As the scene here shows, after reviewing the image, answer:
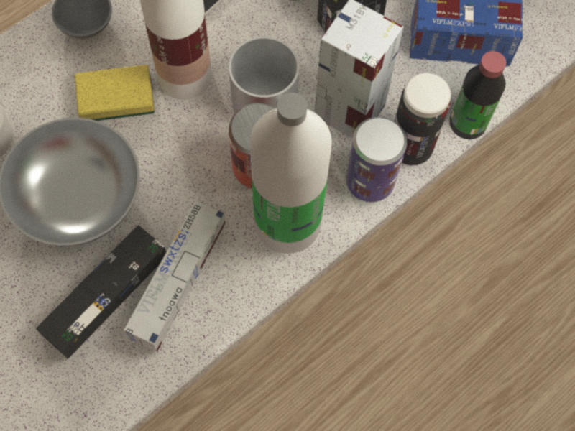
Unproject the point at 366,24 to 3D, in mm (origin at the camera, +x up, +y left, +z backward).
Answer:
(228, -95, -1075)

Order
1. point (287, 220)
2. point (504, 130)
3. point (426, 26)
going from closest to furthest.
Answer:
1. point (287, 220)
2. point (426, 26)
3. point (504, 130)

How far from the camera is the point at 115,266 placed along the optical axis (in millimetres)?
1123

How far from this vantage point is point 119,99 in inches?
48.20

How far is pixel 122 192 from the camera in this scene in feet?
3.886

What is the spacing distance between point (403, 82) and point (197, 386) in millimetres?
1009

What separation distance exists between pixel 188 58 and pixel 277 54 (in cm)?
12.8

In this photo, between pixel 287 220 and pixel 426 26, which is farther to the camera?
pixel 426 26

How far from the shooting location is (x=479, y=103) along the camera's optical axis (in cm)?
114.5

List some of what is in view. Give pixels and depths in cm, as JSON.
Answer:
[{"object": "box", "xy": [102, 292], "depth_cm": 111.0}]

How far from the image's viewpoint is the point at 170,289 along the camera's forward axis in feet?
3.640

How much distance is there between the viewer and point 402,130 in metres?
1.107

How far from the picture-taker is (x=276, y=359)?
2045mm

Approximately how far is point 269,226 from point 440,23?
1.232 feet

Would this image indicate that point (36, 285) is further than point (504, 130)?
No

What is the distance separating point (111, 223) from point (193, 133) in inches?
6.78

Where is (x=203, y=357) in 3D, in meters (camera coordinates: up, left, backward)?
(-0.175, 0.104, -1.117)

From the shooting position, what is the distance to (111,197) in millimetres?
1191
